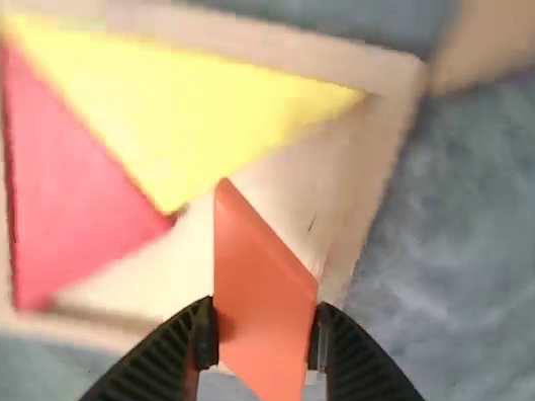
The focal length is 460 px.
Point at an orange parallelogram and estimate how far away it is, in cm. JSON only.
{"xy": [260, 294], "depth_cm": 11.8}
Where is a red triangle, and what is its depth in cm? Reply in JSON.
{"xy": [66, 213], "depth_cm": 14.9}
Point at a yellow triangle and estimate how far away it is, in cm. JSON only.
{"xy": [177, 132], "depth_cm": 13.5}
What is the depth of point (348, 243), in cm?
15.1
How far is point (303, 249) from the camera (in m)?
0.158
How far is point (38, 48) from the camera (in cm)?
12.4
